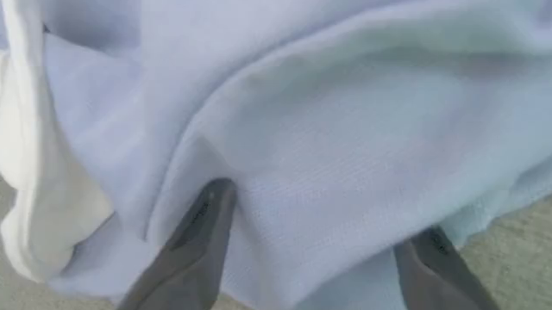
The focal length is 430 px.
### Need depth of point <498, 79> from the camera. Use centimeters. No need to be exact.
About 8 cm.

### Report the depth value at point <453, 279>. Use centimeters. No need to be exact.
Point <453, 279> sits about 8 cm away.

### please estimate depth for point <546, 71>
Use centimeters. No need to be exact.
Close to 8 cm.

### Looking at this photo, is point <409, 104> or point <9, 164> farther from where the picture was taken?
Point <9, 164> is more distant.

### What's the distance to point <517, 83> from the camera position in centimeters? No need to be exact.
8 cm, roughly.

